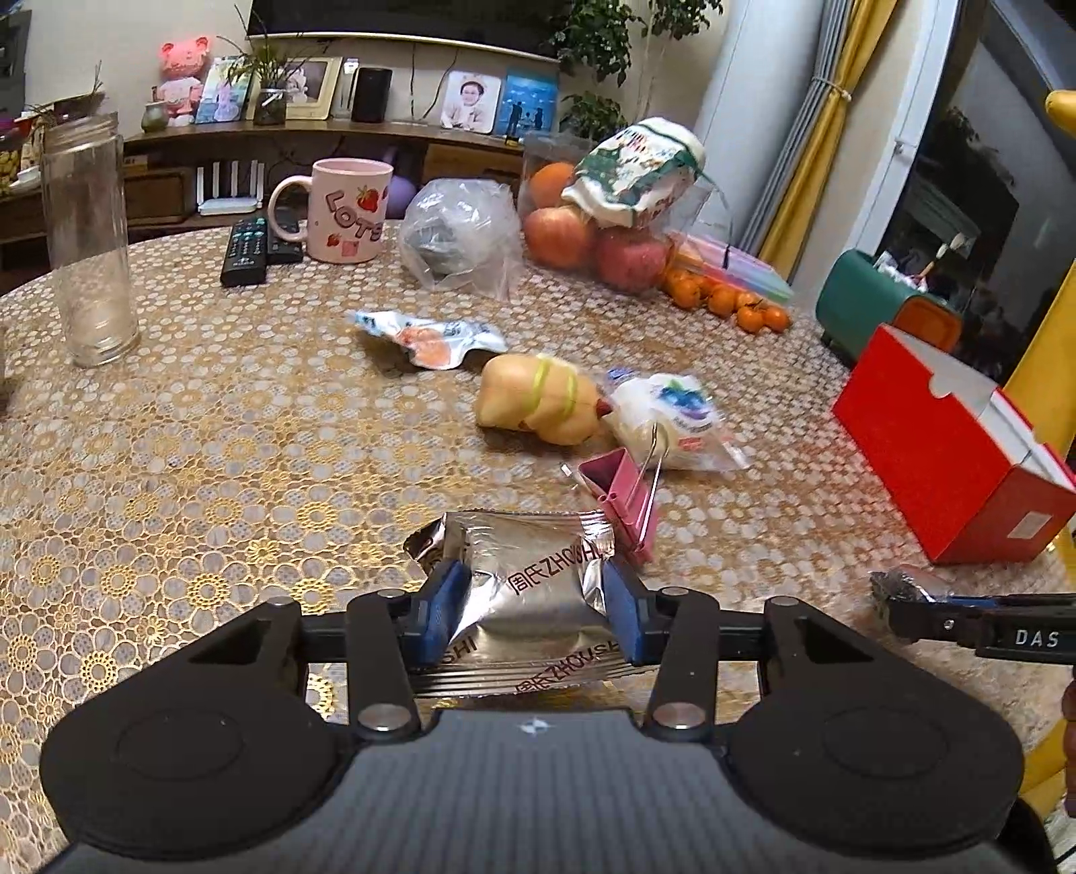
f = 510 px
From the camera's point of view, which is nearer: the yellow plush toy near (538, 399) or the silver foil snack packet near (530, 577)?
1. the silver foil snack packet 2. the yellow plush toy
1
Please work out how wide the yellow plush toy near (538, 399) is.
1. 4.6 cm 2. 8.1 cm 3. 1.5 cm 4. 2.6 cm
1
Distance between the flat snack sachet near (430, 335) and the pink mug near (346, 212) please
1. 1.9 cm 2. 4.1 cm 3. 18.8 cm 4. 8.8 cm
3
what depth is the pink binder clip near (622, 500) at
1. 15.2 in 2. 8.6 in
2
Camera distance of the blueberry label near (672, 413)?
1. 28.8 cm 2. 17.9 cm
1
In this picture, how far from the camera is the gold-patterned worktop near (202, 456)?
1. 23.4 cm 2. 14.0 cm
1
